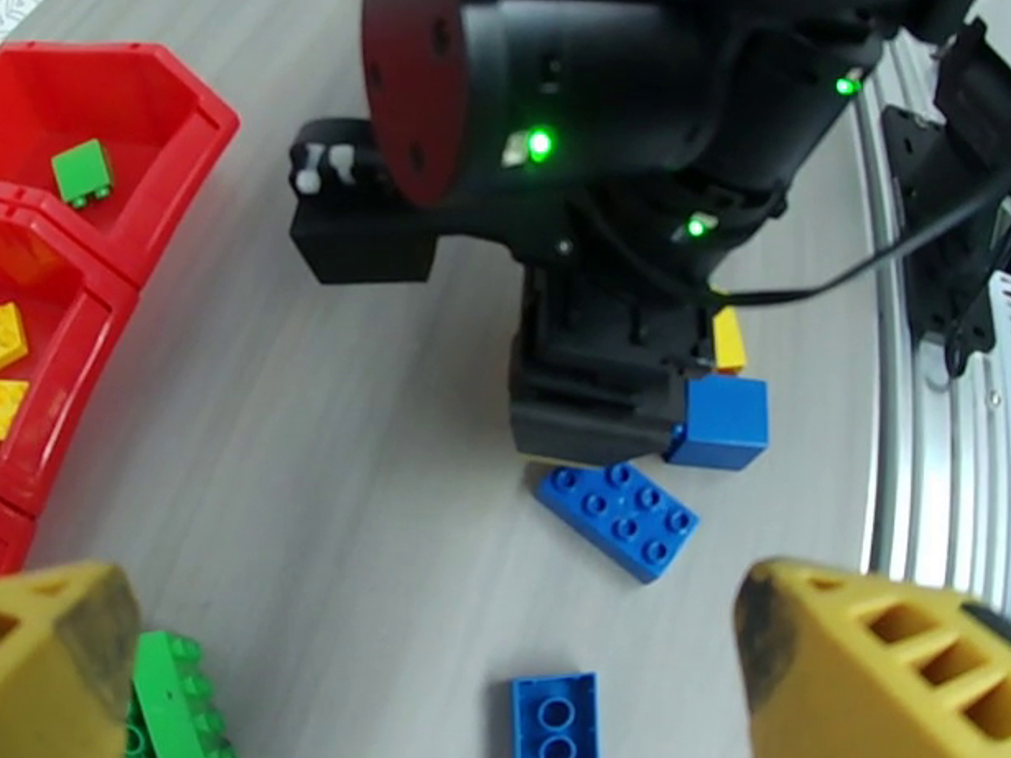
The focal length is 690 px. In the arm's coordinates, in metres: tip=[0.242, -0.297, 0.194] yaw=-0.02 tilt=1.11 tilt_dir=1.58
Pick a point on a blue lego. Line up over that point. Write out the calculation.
Blue lego: at (556, 729)
Where the gripper would land: (446, 678)
Error right in the picture ≈ 0.040 m
Error up in the picture ≈ -0.024 m
Picture right, in the arm's axes = (cos(yaw), sin(yaw)) = (cos(-0.02), sin(-0.02)) = (1.000, -0.020)
Picture up, in the arm's axes = (-sin(yaw), cos(yaw)) = (0.020, 1.000)
Move = error right × picture right + error up × picture up = 0.040 × (1.000, -0.020) + (-0.024) × (0.020, 1.000) = (0.040, -0.025) m
Target = tip + move = (0.242, -0.297) + (0.040, -0.025) = (0.282, -0.322) m
Distance to move = √(0.040² + (-0.025)²) = 0.047 m
Lined up before moving (within 0.02 m)? 0.047 ≥ 0.02, so no
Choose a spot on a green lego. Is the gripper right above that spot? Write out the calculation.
Green lego: at (175, 706)
Where the gripper would land: (446, 678)
Error right in the picture ≈ -0.103 m
Error up in the picture ≈ -0.020 m
Picture right, in the arm's axes = (cos(yaw), sin(yaw)) = (cos(-0.02), sin(-0.02)) = (1.000, -0.020)
Picture up, in the arm's axes = (-sin(yaw), cos(yaw)) = (0.020, 1.000)
Move = error right × picture right + error up × picture up = -0.103 × (1.000, -0.020) + (-0.020) × (0.020, 1.000) = (-0.103, -0.018) m
Target = tip + move = (0.242, -0.297) + (-0.103, -0.018) = (0.139, -0.315) m
Distance to move = √((-0.103)² + (-0.018)²) = 0.105 m
Lined up (within 0.02 m)? 0.105 ≥ 0.02, so no
